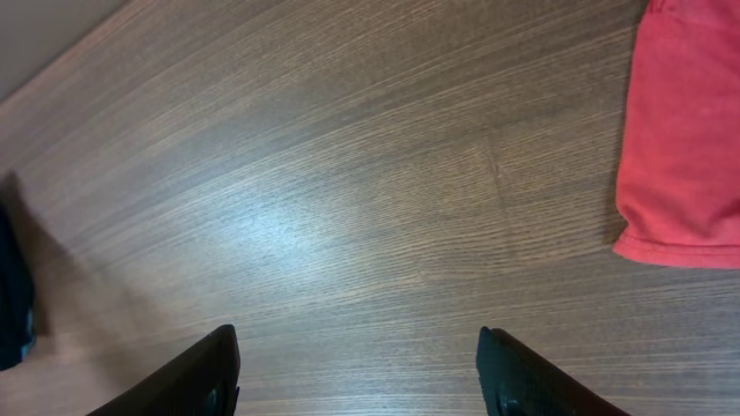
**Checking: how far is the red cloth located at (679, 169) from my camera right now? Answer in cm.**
About 23.6 cm.

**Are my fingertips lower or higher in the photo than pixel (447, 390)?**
Higher.

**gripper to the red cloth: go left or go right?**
Right.

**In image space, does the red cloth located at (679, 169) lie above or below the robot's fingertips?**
Above.

